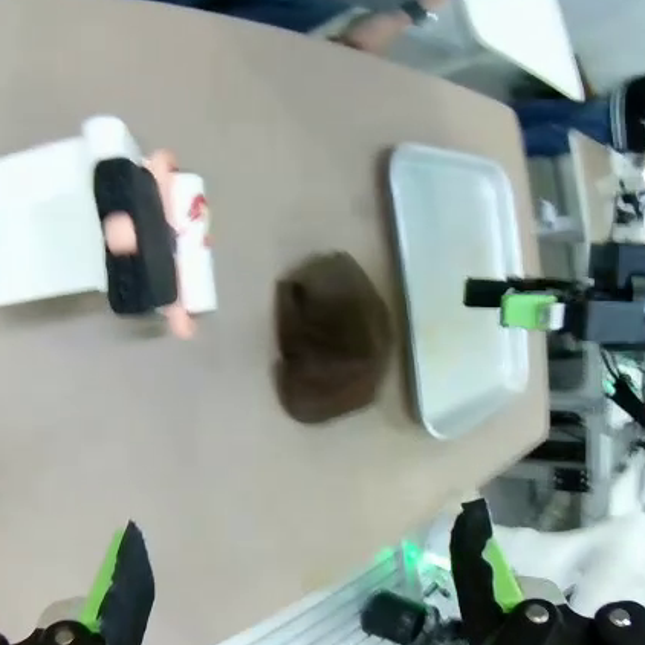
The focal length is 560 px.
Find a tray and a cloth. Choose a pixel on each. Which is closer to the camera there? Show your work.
Tray: at (437, 207), depth: about 68.4 cm
Cloth: at (332, 337), depth: about 51.1 cm
Comparison: 51.1 < 68.4
Answer: cloth
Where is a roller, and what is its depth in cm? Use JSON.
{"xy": [138, 237], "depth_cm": 26.1}
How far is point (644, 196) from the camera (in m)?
0.348
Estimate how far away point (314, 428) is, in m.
0.545
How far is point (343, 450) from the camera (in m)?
0.571
